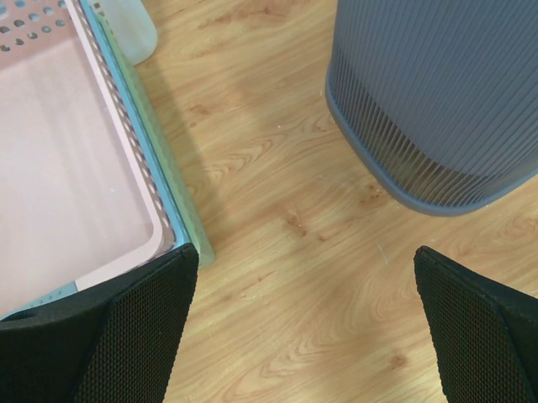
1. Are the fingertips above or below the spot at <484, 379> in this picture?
above
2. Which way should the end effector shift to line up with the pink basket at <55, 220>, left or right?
left
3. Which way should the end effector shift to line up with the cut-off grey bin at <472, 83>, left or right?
right
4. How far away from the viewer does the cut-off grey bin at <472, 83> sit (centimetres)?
approximately 22 centimeters
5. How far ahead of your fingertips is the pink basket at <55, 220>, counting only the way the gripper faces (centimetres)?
approximately 12 centimeters
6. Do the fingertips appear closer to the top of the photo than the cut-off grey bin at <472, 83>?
no
